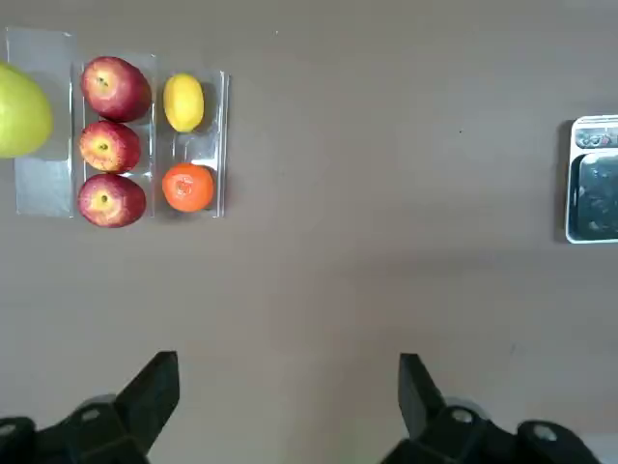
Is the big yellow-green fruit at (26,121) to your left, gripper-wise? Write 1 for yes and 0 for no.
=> 1
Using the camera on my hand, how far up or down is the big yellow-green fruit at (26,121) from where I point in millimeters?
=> Up: 147 mm.
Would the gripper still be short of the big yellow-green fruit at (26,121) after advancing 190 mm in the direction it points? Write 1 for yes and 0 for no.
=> 1
